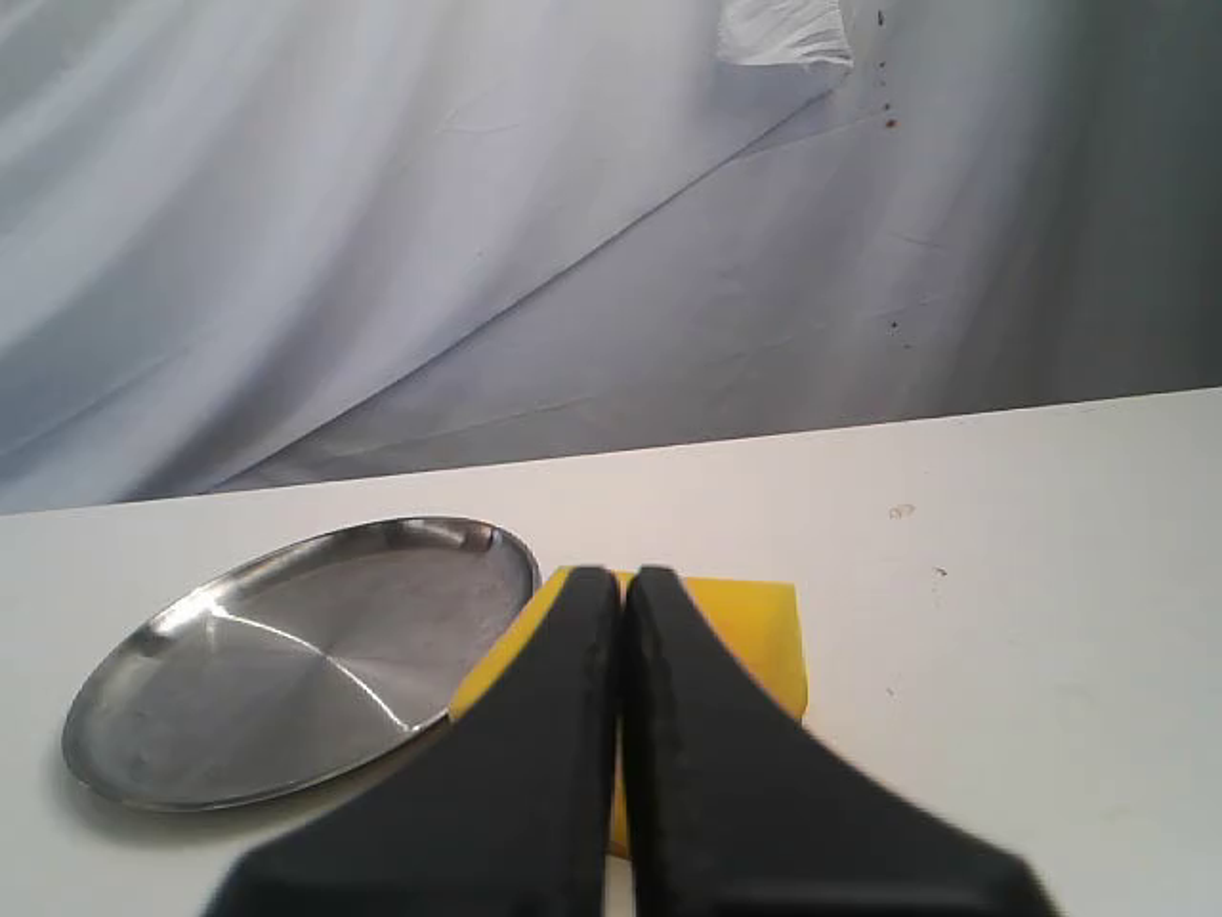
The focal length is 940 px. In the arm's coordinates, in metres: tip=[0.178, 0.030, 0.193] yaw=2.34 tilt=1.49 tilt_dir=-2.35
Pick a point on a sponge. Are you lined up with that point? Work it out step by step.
Sponge: at (760, 631)
Going straight down, the gripper lands: below the image
Error right in the image ≈ 0.030 m
Error up in the image ≈ 0.223 m
Image right, in the arm's axes = (cos(yaw), sin(yaw)) = (cos(2.34), sin(2.34)) = (-0.696, 0.718)
Image up, in the arm's axes = (-sin(yaw), cos(yaw)) = (-0.718, -0.696)
Move = error right × image right + error up × image up = 0.030 × (-0.696, 0.718) + 0.223 × (-0.718, -0.696) = (-0.181, -0.134) m
New position = tip + move = (0.178, 0.030) + (-0.181, -0.134) = (-0.003, -0.104) m
Length of the move = √((-0.181)² + (-0.134)²) = 0.225 m
Lined up (within 0.02 m)? 0.225 ≥ 0.02, so no
